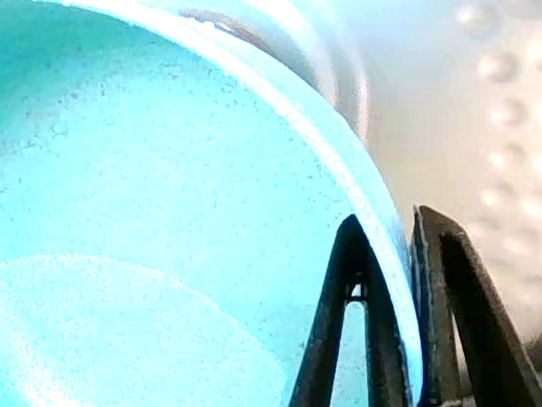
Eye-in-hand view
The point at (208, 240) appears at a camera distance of 6 inches.
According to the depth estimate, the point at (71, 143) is 5 inches from the camera.
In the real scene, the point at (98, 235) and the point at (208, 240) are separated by 1 inch, point to point.
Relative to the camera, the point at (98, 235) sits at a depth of 6 inches.
